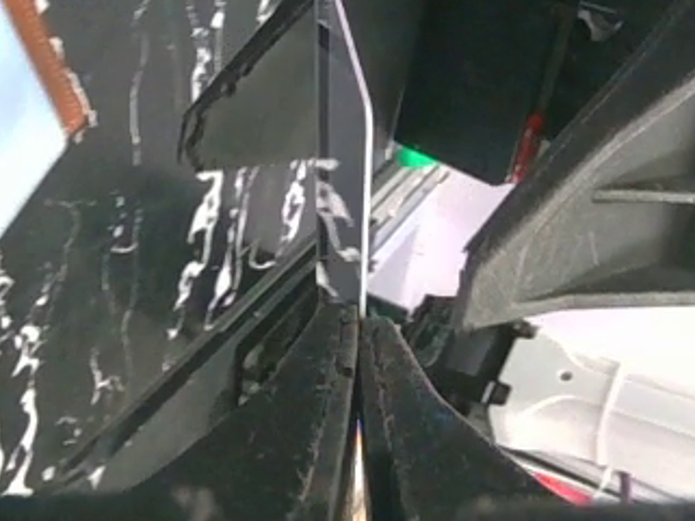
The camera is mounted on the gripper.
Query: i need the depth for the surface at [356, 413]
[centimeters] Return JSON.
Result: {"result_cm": 11}
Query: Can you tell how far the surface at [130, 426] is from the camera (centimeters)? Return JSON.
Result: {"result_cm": 45}
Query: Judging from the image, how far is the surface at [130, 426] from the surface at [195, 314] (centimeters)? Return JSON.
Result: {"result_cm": 6}
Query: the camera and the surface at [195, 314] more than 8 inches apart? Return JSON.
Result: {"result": true}
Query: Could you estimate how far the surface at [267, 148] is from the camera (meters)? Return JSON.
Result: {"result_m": 0.23}
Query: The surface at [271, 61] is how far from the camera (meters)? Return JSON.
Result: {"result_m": 0.21}
